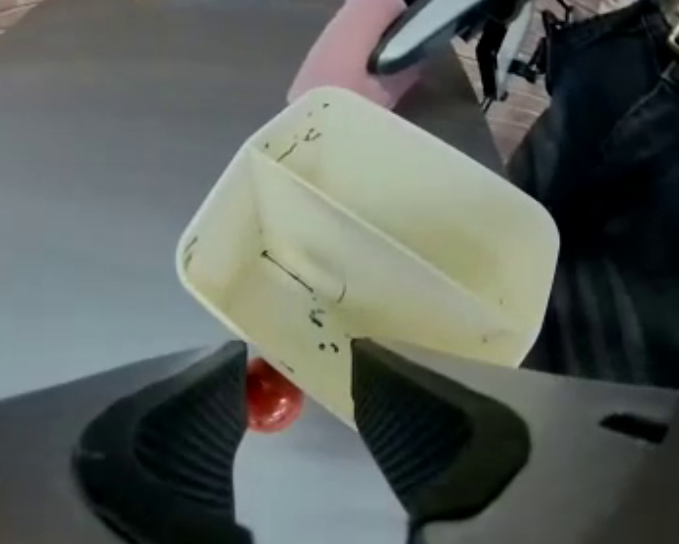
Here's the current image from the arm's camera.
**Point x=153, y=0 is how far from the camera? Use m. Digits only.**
0.280

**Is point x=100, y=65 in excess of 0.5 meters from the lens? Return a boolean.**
false

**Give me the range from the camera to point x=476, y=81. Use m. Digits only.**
0.661

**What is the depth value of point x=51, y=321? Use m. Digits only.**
0.152

